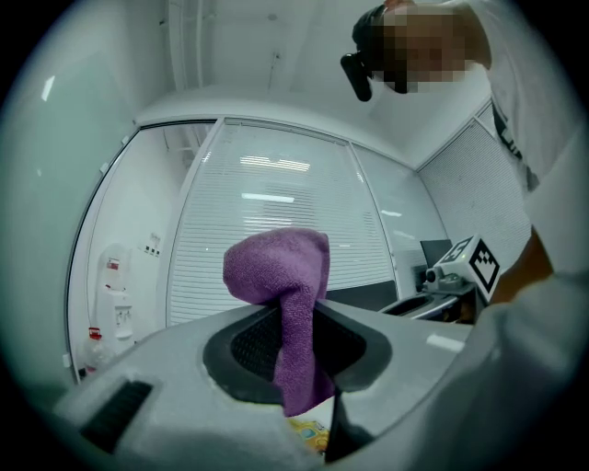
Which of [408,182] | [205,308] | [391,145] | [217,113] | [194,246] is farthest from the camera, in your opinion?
[391,145]

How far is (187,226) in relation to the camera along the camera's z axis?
22.91 inches

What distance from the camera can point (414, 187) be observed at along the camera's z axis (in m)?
1.362

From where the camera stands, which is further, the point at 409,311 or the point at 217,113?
the point at 217,113

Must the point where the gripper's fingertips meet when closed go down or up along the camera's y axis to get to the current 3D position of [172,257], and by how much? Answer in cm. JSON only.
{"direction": "down", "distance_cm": 5.5}

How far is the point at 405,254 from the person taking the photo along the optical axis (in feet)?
2.868

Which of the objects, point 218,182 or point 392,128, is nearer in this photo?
point 218,182

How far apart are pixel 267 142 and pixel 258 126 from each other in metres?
0.272

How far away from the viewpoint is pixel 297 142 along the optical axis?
1056 millimetres

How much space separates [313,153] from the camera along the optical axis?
103.9cm

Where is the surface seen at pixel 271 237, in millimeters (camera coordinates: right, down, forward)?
(-18, 4, 110)

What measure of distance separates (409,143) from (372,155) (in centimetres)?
113.7

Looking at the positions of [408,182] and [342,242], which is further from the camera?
[408,182]

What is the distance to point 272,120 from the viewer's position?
105.3 cm

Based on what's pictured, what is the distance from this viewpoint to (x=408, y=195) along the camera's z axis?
121.8 cm

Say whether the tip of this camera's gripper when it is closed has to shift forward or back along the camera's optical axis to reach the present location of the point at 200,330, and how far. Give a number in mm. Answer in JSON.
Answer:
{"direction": "back", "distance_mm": 60}

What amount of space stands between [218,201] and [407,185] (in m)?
1.861

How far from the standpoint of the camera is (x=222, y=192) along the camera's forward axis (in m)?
0.700

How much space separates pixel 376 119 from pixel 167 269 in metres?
3.519

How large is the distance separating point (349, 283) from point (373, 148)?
1.581m

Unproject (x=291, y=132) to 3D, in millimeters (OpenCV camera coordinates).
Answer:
(-31, -915, 1101)

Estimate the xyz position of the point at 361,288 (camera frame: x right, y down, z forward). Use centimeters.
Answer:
(33.8, 28.0, 64.0)

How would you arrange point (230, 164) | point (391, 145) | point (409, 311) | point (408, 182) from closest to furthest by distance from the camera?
point (409, 311)
point (230, 164)
point (408, 182)
point (391, 145)

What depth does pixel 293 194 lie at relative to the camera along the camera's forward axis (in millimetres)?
815

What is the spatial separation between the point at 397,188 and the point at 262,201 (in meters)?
1.335

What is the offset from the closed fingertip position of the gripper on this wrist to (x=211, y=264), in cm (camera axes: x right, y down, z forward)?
(-38.2, 8.6, 45.0)

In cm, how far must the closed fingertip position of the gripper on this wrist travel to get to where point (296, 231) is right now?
5.6
